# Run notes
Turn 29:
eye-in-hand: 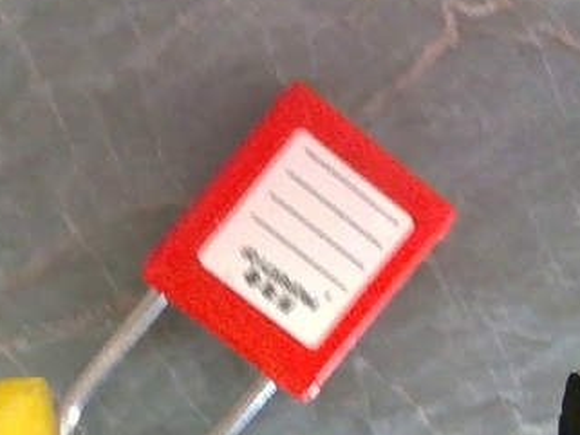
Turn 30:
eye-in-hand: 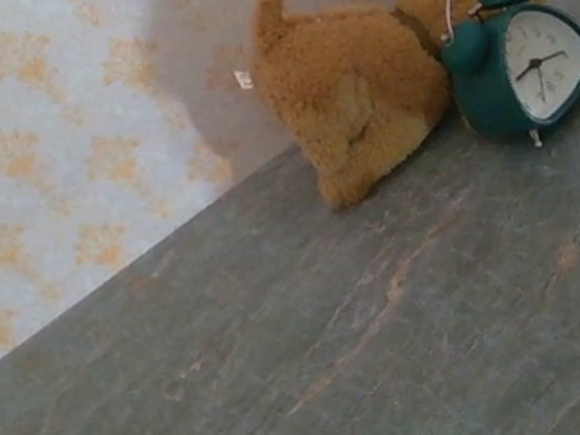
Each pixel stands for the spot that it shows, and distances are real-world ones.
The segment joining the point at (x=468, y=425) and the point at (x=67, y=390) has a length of 38.3 centimeters.
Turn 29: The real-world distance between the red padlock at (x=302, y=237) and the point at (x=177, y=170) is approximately 3.3 centimeters.
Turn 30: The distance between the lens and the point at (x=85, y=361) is 63.8 centimeters.
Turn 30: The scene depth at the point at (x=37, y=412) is 62.8 centimeters.
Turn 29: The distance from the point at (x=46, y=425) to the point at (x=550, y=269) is 10.5 centimeters.
